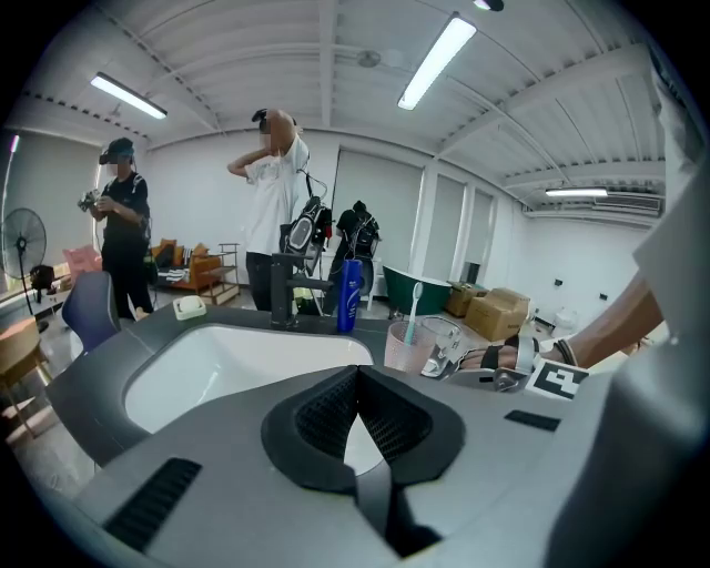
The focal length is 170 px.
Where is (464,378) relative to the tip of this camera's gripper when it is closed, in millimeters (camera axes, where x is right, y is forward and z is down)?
(117, 50, 59)

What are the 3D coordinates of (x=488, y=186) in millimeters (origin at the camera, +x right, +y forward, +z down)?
(2812, 2739, -2063)

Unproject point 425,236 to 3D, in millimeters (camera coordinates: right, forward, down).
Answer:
(1232, 2837, -837)

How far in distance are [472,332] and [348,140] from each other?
3573 mm

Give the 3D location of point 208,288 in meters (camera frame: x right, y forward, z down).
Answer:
(-2.052, 1.860, 0.080)

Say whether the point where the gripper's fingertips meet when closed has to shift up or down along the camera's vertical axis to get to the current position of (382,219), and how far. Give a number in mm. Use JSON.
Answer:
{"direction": "up", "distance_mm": 1170}

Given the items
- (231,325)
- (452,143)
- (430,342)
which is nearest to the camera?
(430,342)

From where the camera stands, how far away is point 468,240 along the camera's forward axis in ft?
10.11

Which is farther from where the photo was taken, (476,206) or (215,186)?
(476,206)

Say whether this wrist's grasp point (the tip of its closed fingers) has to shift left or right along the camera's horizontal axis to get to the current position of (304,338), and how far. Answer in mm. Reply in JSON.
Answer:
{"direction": "left", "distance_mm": 135}

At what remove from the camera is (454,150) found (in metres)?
2.23

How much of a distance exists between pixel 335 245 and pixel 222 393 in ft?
8.41

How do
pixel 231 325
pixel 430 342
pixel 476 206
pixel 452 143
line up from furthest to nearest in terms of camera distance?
pixel 476 206 > pixel 452 143 > pixel 231 325 > pixel 430 342

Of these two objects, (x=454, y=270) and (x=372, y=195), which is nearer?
(x=372, y=195)

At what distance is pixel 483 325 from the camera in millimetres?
2035

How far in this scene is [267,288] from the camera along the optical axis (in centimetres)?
75.4

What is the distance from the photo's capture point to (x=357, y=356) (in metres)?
0.37

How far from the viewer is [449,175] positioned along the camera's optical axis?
259.7 centimetres

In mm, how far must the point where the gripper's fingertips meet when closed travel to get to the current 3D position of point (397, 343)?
142

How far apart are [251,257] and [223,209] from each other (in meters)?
2.50

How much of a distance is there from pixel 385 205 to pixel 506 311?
8.152 ft

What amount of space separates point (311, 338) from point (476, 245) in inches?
156.43

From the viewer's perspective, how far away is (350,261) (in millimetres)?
387

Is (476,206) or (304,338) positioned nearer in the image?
(304,338)

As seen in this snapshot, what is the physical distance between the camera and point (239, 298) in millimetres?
2167

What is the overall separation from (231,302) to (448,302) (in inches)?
135.72

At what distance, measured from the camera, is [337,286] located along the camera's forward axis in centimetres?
205.1
